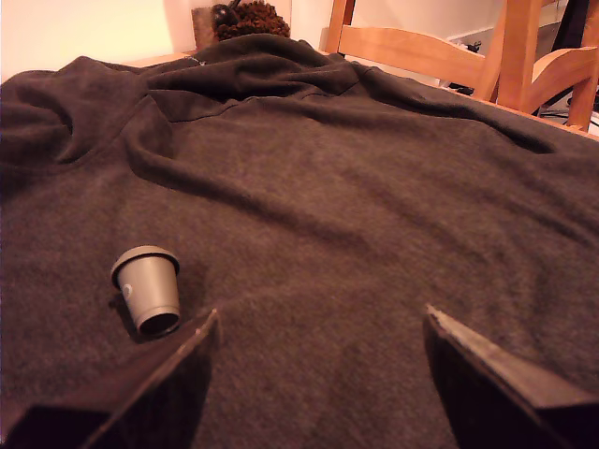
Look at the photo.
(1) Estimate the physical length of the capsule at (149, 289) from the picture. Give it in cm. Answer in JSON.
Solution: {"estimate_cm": 4.8}
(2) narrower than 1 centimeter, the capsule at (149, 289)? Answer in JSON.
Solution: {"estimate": false}
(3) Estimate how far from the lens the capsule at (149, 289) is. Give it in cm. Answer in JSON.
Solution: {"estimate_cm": 21.9}
